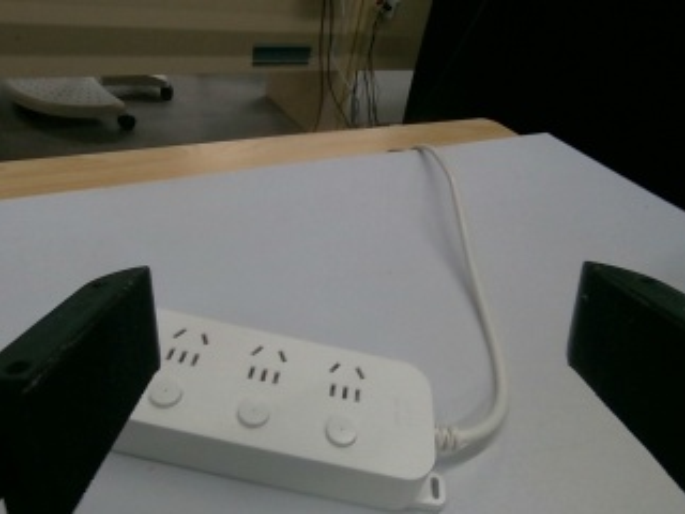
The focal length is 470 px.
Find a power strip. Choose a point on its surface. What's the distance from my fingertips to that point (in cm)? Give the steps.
Where the fingertips would meet: at (354, 288), depth ≈ 11.4 cm
Power strip: at (290, 412), depth ≈ 22.1 cm
Forward = object depth − fingertip depth = 22.1 − 11.4 = 10.7 cm
Right of the fingertips ≈ -2.2 cm
Down from the fingertips ≈ 6.6 cm
Straight-line distance = √(forward² + right² + down²) = √(10.7² + (-2.2)² + 6.6²) = 12.8 cm
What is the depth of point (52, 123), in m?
1.699
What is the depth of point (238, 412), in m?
0.215
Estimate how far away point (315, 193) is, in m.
0.435
